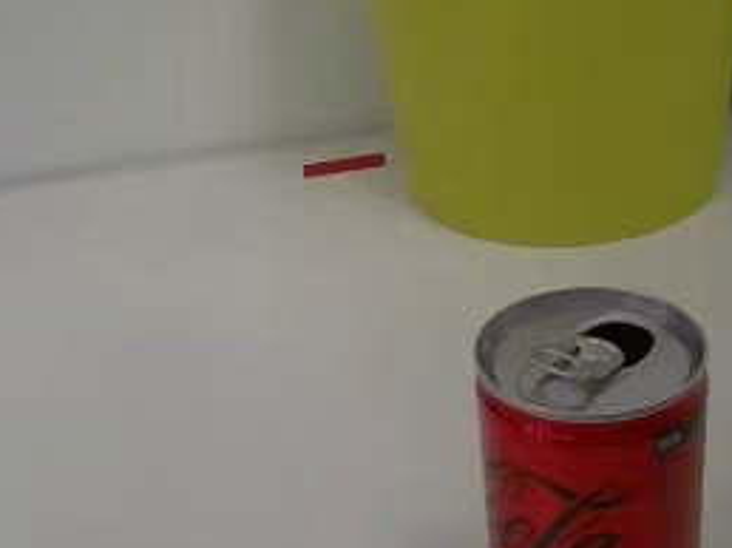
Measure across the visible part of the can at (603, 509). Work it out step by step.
Physical size: about 4.8 cm
Edges: (489, 509), (699, 509)
Apparent size = 699 - 489 = 210 px
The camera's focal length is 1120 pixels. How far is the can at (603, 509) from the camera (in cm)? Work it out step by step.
Depth = focal length * physical size / apparent size = 1120 * 4.8 / 210 = 25.6 cm
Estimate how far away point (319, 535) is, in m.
0.360
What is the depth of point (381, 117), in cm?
65.3
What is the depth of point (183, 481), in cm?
39.1
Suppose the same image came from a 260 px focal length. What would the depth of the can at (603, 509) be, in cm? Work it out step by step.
Depth = focal length * physical size / apparent size = 260 * 4.8 / 210 = 5.9 cm
